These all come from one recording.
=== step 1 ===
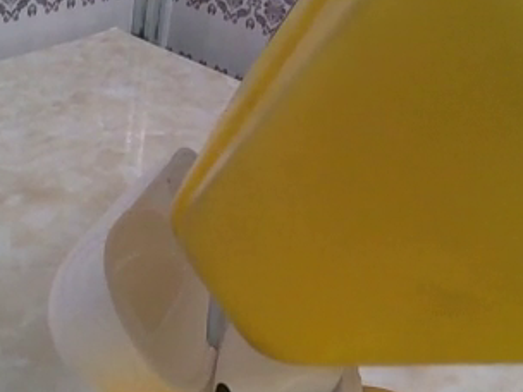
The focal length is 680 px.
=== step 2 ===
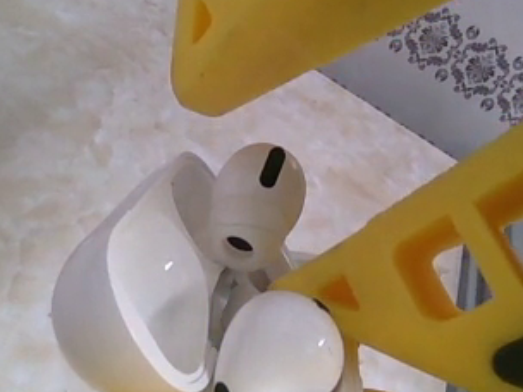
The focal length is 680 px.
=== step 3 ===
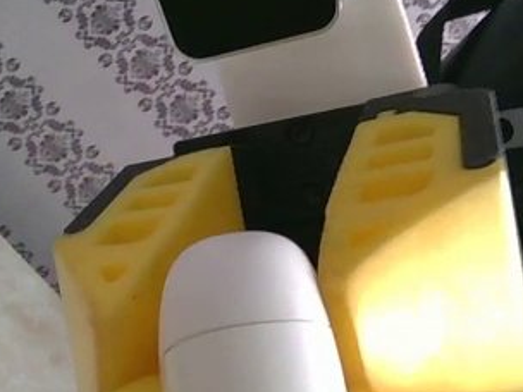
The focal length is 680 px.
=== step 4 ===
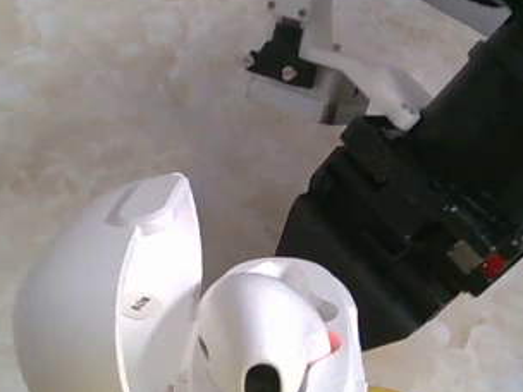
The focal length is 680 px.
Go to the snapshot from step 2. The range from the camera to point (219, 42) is 0.101m.
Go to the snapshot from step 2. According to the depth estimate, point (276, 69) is 0.115m from the camera.
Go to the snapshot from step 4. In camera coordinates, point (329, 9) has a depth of 0.260m.
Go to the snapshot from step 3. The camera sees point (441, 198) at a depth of 0.092m.
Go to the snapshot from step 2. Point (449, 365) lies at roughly 0.079m from the camera.
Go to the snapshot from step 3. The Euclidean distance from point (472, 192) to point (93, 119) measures 0.649m.
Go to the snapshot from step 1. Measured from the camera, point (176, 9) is 0.916m away.
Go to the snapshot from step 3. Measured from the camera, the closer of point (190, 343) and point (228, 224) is point (190, 343).
